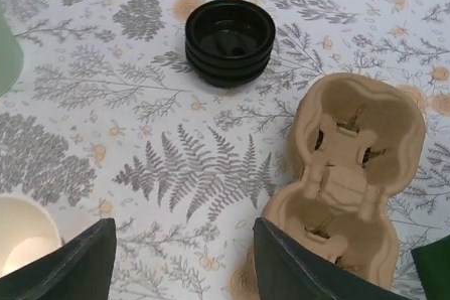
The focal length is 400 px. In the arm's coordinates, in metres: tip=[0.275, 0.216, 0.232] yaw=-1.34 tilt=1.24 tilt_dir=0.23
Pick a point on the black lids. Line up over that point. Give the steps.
Black lids: at (230, 40)
Where the gripper would land: (183, 287)
Gap right in the image ≈ 0.047 m
Gap up in the image ≈ 0.243 m
Image right, in the arm's axes = (cos(yaw), sin(yaw)) = (cos(-1.34), sin(-1.34)) = (0.229, -0.973)
Image up, in the arm's axes = (-sin(yaw), cos(yaw)) = (0.973, 0.229)
Move = gap right × image right + gap up × image up = 0.047 × (0.229, -0.973) + 0.243 × (0.973, 0.229) = (0.247, 0.010) m
New position = tip + move = (0.275, 0.216) + (0.247, 0.010) = (0.522, 0.226) m
Length of the move = √(0.247² + 0.010²) = 0.247 m
Already lined up (within 0.02 m)? 0.247 ≥ 0.02, so no
